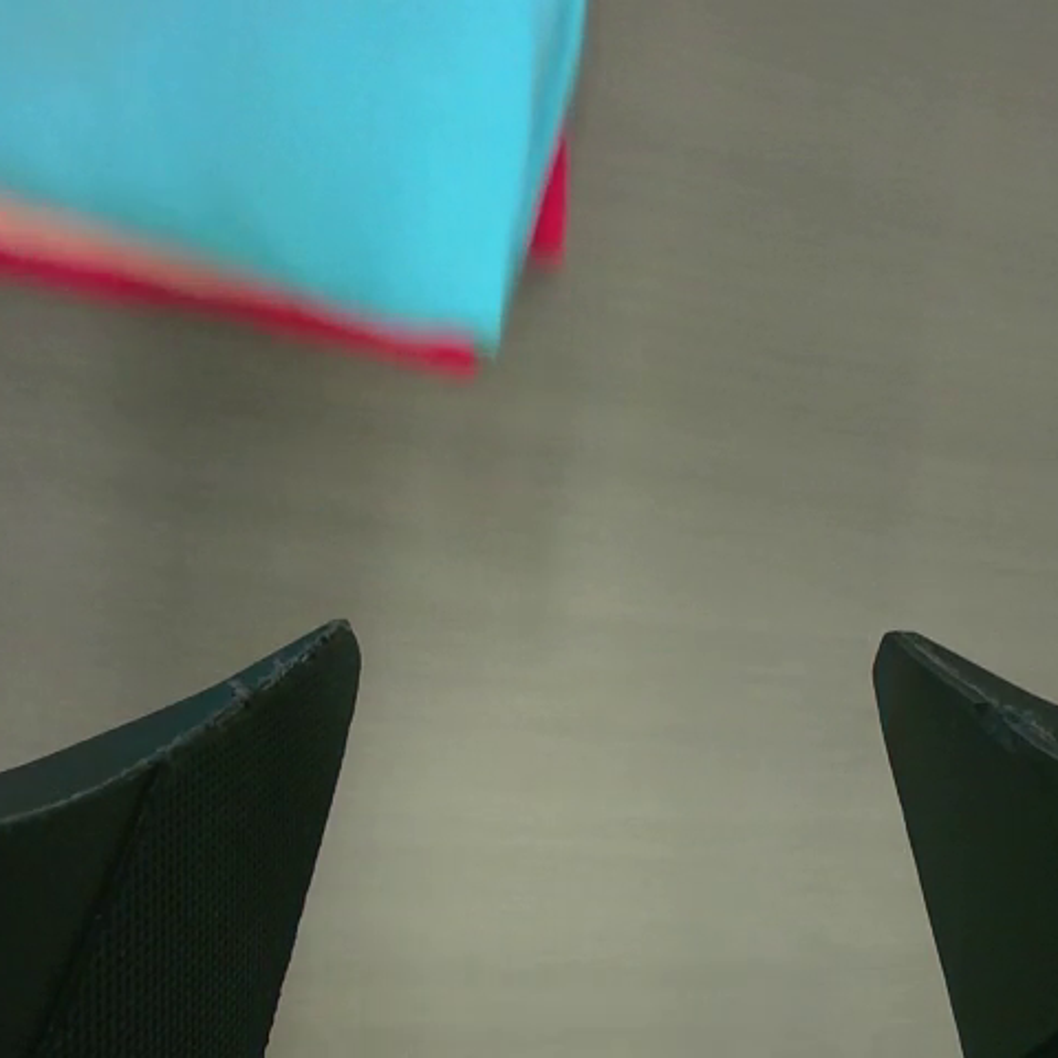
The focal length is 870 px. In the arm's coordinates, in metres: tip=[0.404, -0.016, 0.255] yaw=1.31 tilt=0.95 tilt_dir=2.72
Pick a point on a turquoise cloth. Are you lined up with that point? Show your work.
Turquoise cloth: pixel (349, 153)
Where the gripper would land if lowered straight down: (508, 606)
Error right in the image ~ -0.062 m
Error up in the image ~ 0.153 m
Image right, in the arm's axes = (cos(yaw), sin(yaw)) = (cos(1.31), sin(1.31)) = (0.258, 0.966)
Image up, in the arm's axes = (-sin(yaw), cos(yaw)) = (-0.966, 0.258)
Move = error right * image right + error up * image up = -0.062 * (0.258, 0.966) + 0.153 * (-0.966, 0.258) = (-0.164, -0.020) m
Goal = tip + move = (0.404, -0.016) + (-0.164, -0.020) = (0.240, -0.036) m
Length of the move = sqrt((-0.164)**2 + (-0.020)**2) = 0.165 m
Lined up (within 0.02 m)? 0.165 >= 0.02, so no
